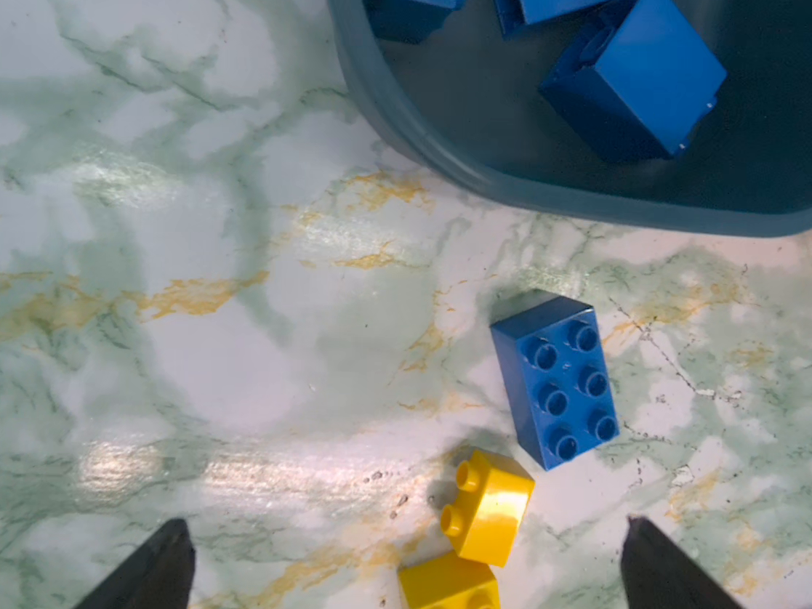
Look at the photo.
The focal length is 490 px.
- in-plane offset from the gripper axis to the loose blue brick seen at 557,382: 6 centimeters right / 2 centimeters down
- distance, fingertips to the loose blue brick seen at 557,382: 10 centimeters
